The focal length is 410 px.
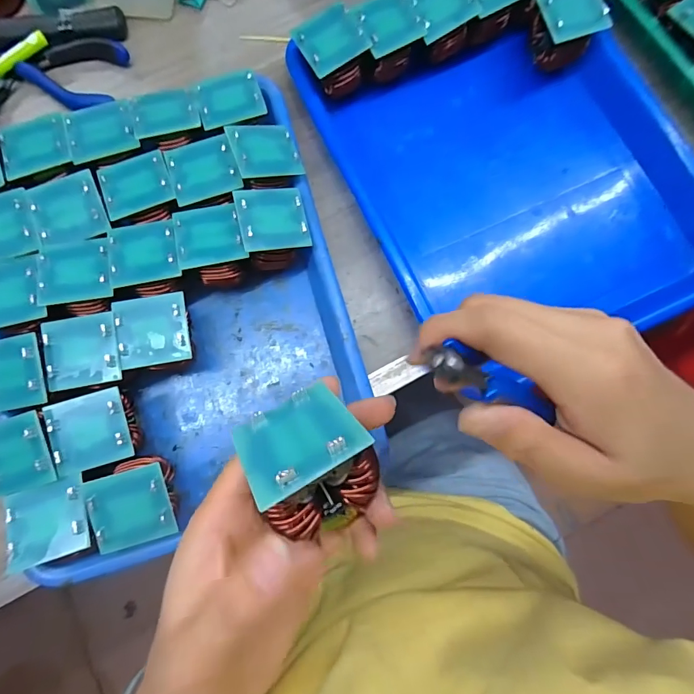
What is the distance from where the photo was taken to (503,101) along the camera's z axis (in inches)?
14.02

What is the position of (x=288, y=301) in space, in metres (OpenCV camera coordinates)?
(-0.046, -0.036, 0.317)

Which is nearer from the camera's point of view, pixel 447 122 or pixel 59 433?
pixel 59 433

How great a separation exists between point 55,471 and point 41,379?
2.26 inches

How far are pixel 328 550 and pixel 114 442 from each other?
6.11 inches

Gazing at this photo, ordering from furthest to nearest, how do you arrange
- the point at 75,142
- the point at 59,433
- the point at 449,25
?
the point at 449,25 → the point at 75,142 → the point at 59,433

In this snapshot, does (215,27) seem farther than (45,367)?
Yes

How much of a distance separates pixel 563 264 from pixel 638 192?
8.7cm

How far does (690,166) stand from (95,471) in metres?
0.482

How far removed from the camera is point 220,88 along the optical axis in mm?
295

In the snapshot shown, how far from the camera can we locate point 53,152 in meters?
0.282

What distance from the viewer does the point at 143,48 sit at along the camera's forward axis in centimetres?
36.0

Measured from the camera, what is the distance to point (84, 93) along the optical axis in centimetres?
34.4

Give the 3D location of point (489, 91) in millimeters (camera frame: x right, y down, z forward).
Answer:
(123, -223, 357)

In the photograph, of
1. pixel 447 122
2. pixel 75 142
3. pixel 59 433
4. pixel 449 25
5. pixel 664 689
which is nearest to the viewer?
pixel 664 689

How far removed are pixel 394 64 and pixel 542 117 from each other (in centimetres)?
13.6

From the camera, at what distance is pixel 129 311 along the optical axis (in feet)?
0.868

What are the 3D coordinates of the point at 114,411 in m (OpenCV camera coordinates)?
(-0.145, 0.040, 0.252)

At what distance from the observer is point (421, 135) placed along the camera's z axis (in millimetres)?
346

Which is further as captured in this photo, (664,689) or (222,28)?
(222,28)

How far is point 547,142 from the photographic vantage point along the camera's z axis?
0.352 meters

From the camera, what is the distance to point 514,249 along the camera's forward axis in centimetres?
32.7

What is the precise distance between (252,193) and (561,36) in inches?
10.62
